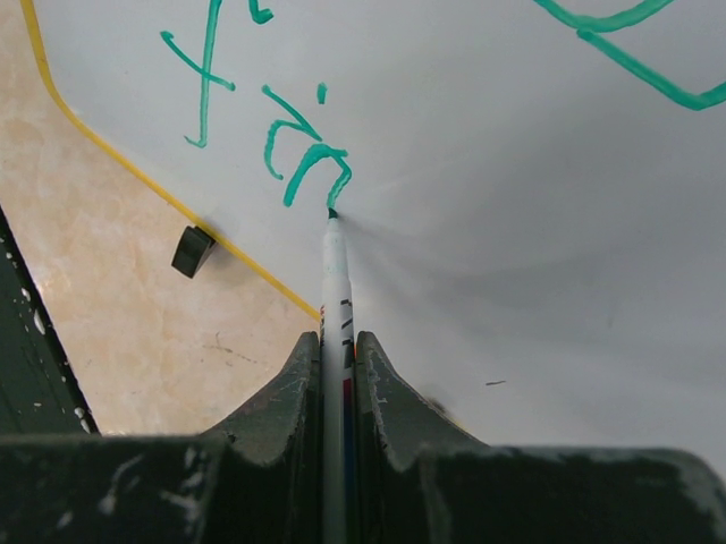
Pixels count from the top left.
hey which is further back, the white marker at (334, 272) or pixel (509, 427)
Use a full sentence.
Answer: Checking the white marker at (334, 272) against pixel (509, 427), the farther from the camera turns out to be pixel (509, 427).
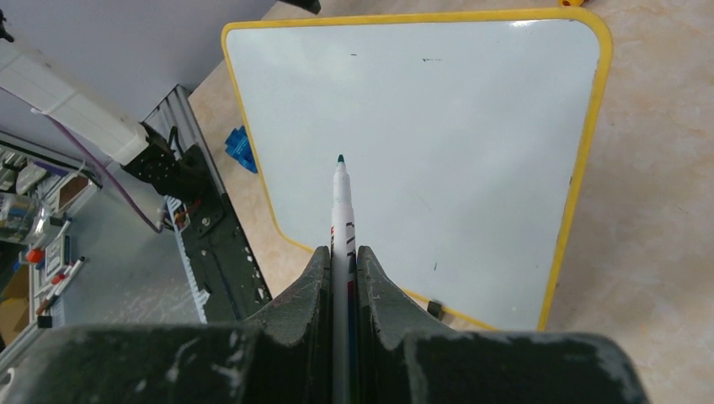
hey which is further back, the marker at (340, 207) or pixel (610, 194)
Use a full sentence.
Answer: Checking the marker at (340, 207) against pixel (610, 194), the farther from the camera turns out to be pixel (610, 194).
